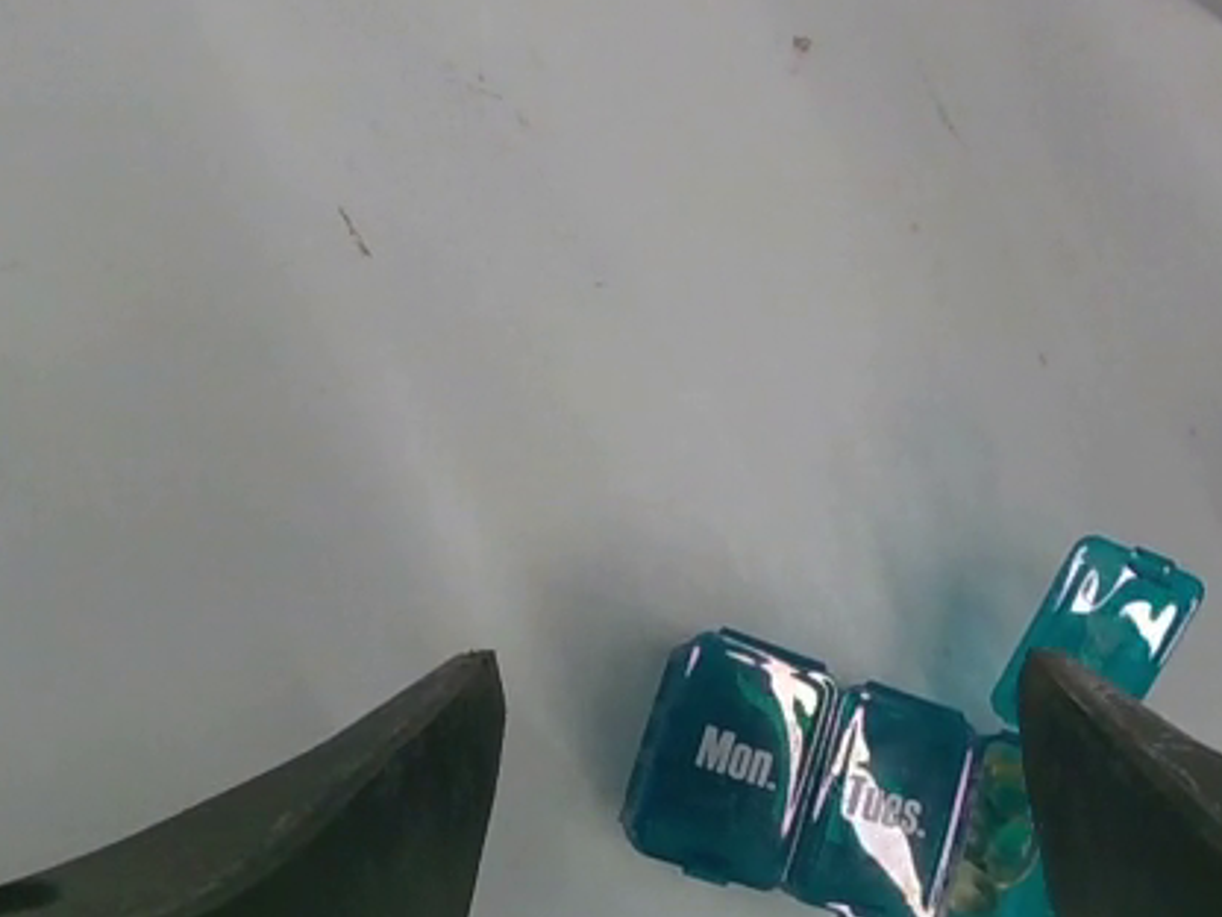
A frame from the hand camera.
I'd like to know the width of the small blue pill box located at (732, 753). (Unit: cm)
~2.9 cm
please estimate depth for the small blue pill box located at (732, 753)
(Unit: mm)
~192 mm
